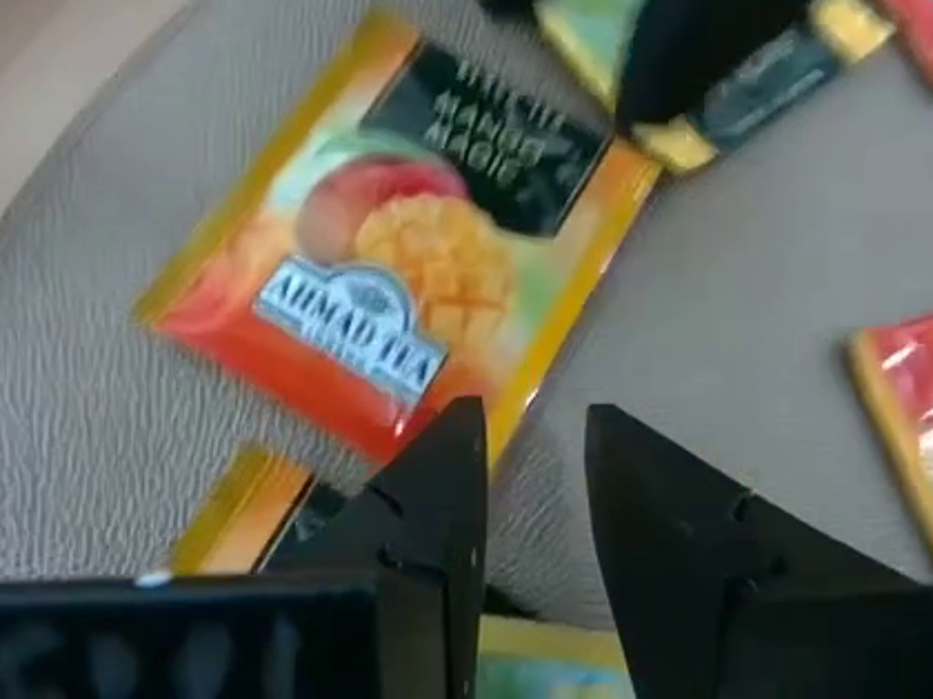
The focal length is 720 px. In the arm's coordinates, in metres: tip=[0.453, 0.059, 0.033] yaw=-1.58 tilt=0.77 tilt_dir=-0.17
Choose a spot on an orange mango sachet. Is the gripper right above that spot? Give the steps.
Orange mango sachet: pixel (396, 265)
Where the gripper would land: (523, 455)
Error right in the picture ~ -0.023 m
Error up in the picture ~ 0.033 m
Picture right, in the arm's axes = (cos(yaw), sin(yaw)) = (cos(-1.58), sin(-1.58)) = (-0.009, -1.000)
Picture up, in the arm's axes = (-sin(yaw), cos(yaw)) = (1.000, -0.009)
Move = error right * picture right + error up * picture up = -0.023 * (-0.009, -1.000) + 0.033 * (1.000, -0.009) = (0.033, 0.023) m
Goal = tip + move = (0.453, 0.059) + (0.033, 0.023) = (0.486, 0.082) m
Length of the move = sqrt(0.033**2 + 0.023**2) = 0.040 m
Lined up (within 0.02 m)? 0.040 >= 0.02, so no
